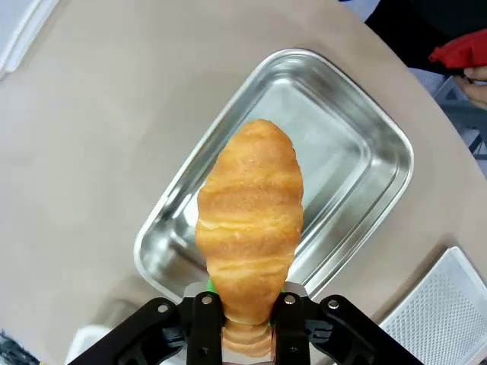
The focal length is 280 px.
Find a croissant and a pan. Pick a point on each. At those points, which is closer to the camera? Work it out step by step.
Croissant: at (250, 214), depth ≈ 10.3 cm
Pan: at (342, 168), depth ≈ 21.5 cm
Depths: 10.3 < 21.5
Answer: croissant
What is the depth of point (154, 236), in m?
0.200
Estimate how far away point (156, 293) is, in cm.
24.7
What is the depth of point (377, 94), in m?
0.203
